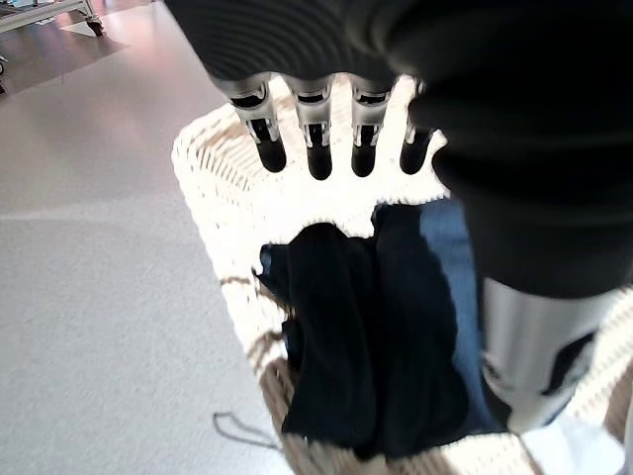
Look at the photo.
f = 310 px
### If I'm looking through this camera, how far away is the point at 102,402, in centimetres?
56 centimetres

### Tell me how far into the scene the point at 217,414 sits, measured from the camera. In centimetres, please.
55 centimetres

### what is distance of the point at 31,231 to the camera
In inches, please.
31 inches

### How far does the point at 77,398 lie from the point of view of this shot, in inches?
22 inches

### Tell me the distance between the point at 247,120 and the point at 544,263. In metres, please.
0.11 metres

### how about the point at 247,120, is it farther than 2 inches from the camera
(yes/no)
yes

